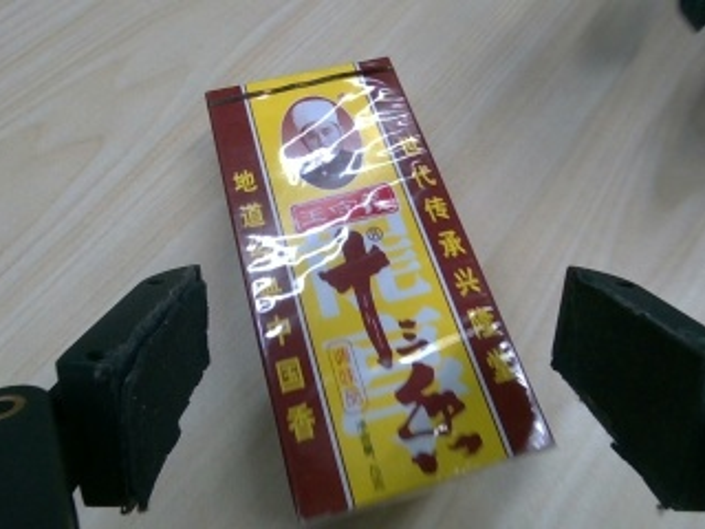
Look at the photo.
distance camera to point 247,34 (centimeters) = 18.5
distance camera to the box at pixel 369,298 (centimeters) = 11.9
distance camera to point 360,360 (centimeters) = 11.3
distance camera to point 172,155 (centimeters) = 16.1
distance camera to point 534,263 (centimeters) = 15.0
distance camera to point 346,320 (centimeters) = 11.7
